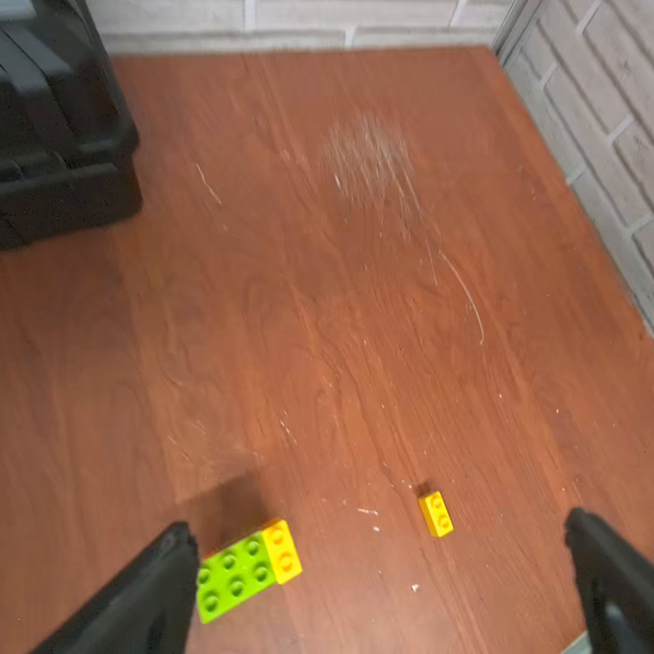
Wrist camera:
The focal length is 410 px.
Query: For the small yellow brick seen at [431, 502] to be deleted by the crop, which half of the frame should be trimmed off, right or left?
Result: right
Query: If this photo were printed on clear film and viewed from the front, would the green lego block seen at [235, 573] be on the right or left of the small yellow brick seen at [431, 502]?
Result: left
